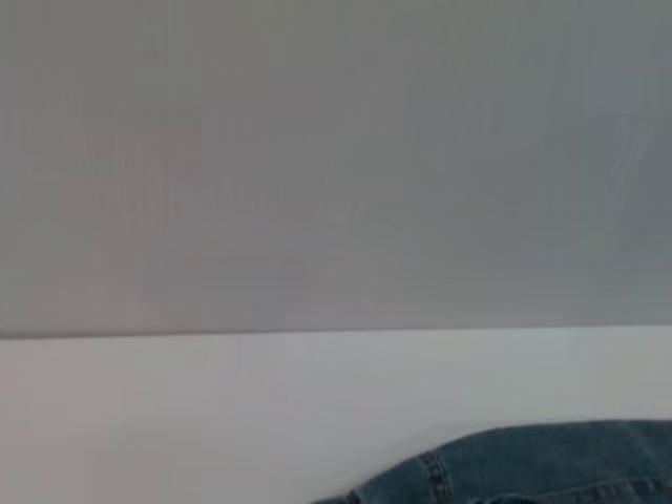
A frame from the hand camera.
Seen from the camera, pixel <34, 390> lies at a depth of 38 cm.
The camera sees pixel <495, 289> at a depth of 44 cm.
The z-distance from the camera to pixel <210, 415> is 38 cm.
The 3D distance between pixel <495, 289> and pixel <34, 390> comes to 30 cm.
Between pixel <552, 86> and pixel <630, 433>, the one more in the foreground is pixel <552, 86>.
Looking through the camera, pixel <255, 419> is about 38 cm away.
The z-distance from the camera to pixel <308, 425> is 38 cm.
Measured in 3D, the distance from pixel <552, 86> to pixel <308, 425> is 23 cm.
